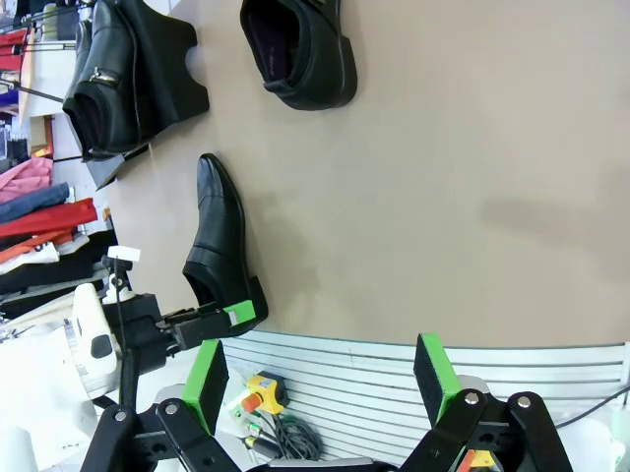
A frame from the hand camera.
> So how far is point (470, 199) from point (491, 122)? (Unit: m)
~0.076 meters
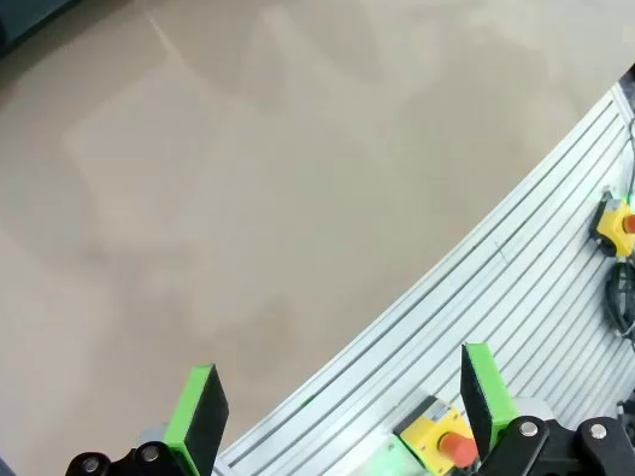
> So how far is point (30, 323) from point (360, 231)? (Unit: m)
~0.287 meters
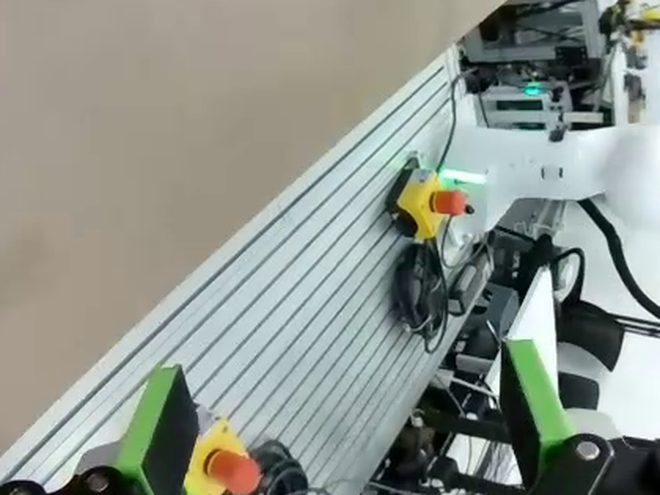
> So how far is point (478, 483) from point (38, 302)? (Unit: m)
~0.827 meters
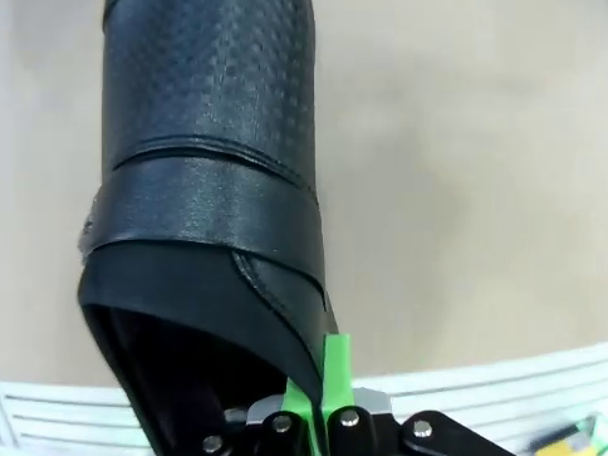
> So how far is point (55, 194) from point (391, 158)? (Unit: m)
~0.219 meters
